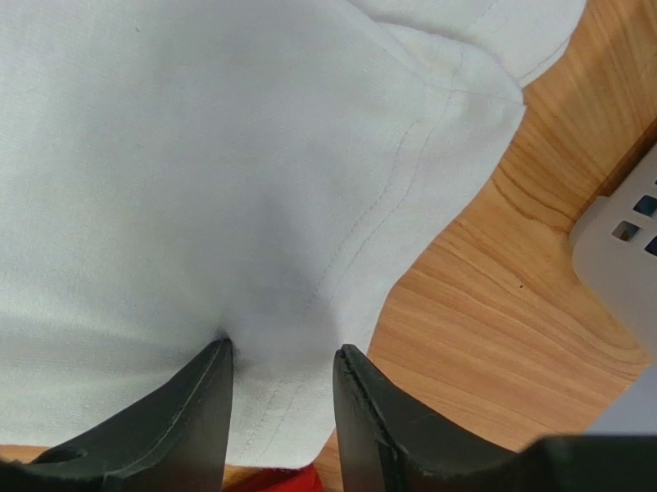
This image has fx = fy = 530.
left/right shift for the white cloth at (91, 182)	Left 4.2 centimeters.
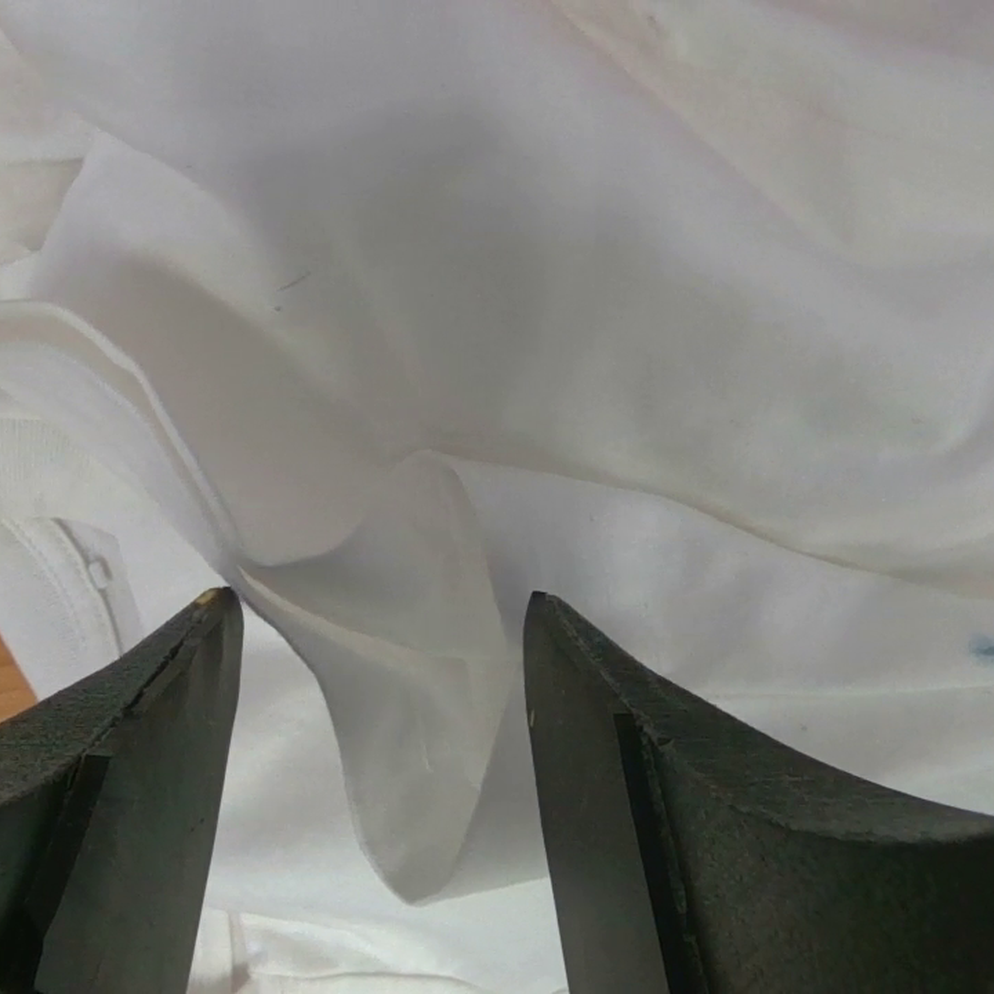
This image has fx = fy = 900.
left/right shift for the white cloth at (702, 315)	Right 4.8 centimeters.
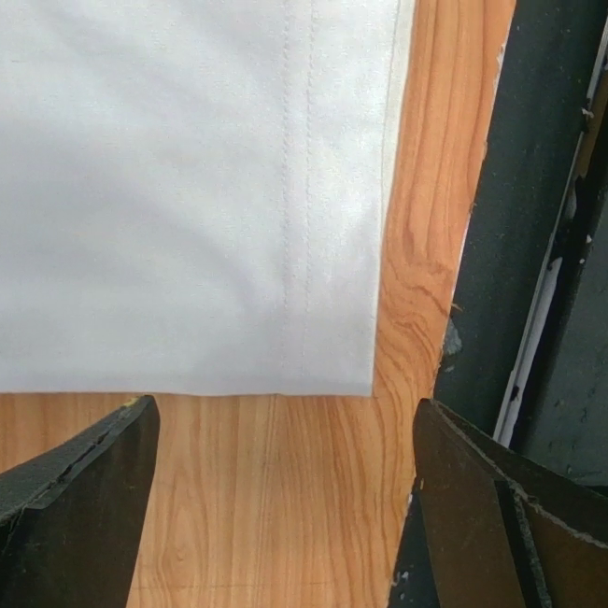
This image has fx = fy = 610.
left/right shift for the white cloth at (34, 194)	Left 6.3 centimeters.
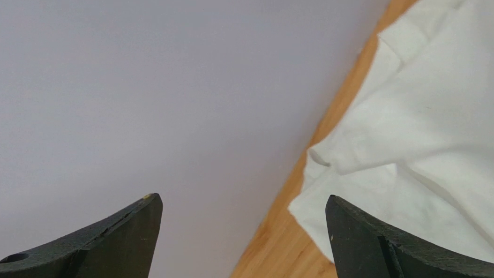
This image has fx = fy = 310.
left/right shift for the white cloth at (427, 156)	Right 16.0 centimeters.
